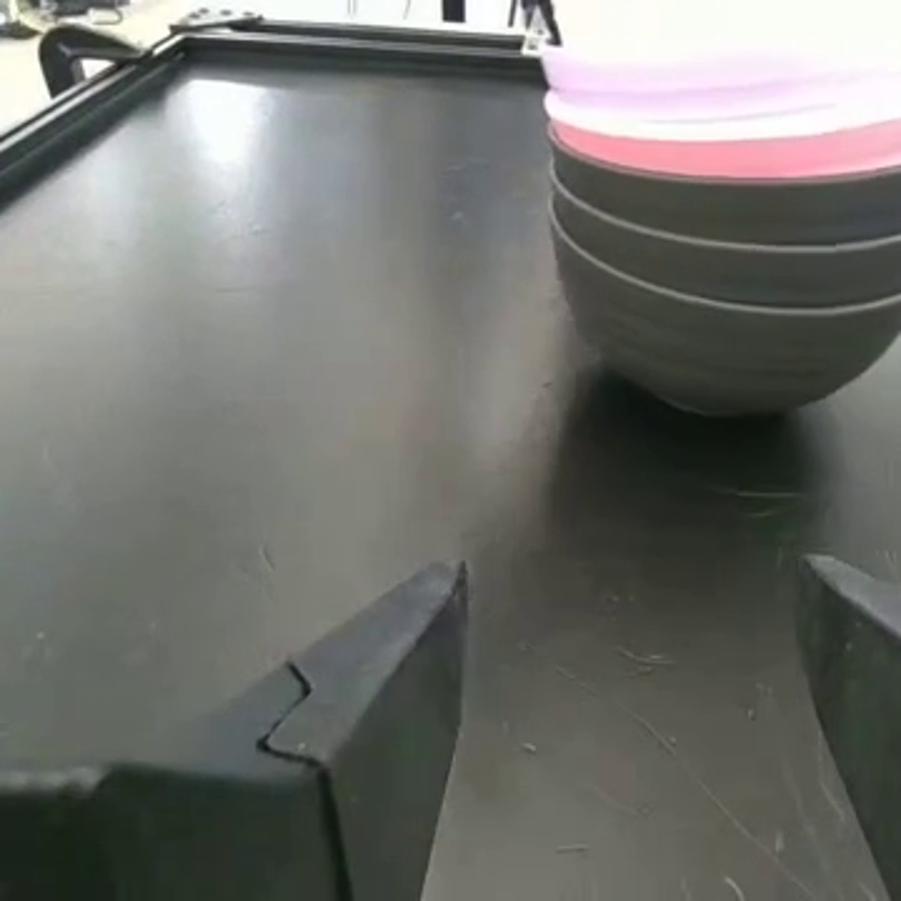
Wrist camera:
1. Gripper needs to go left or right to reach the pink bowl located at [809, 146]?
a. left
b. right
b
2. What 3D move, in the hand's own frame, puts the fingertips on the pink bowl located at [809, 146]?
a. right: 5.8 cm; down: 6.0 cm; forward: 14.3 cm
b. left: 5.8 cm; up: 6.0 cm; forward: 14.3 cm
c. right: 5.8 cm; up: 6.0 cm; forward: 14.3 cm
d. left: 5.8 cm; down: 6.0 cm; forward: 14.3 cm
c
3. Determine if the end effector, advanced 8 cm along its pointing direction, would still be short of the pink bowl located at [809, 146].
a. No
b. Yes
b
